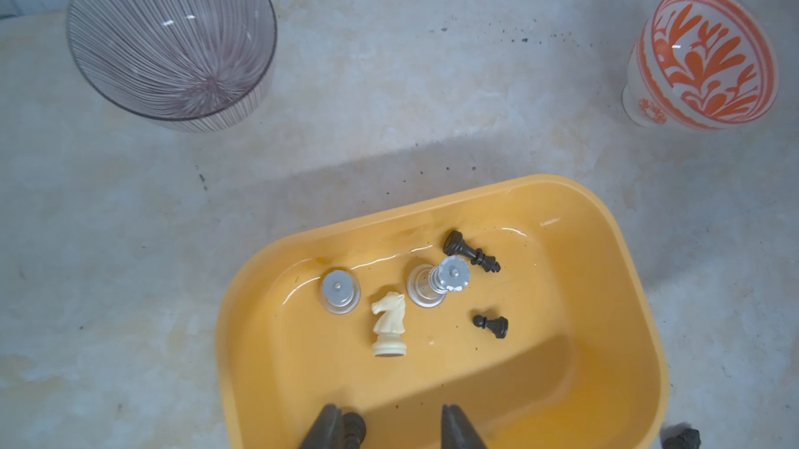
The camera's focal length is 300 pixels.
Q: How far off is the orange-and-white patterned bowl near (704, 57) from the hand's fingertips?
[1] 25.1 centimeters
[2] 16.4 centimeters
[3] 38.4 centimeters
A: [3] 38.4 centimeters
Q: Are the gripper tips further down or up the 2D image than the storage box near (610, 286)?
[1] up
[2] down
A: [2] down
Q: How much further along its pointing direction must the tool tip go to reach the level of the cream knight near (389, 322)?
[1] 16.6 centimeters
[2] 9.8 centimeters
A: [2] 9.8 centimeters
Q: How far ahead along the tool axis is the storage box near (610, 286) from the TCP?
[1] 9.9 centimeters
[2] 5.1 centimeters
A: [1] 9.9 centimeters
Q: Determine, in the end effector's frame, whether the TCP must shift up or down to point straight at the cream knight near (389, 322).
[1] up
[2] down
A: [2] down
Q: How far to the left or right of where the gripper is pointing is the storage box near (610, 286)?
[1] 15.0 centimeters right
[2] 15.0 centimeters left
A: [1] 15.0 centimeters right
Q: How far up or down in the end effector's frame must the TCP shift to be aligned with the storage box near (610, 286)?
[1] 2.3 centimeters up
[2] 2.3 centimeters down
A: [2] 2.3 centimeters down
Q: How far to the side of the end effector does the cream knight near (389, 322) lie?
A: 0.6 centimeters right.
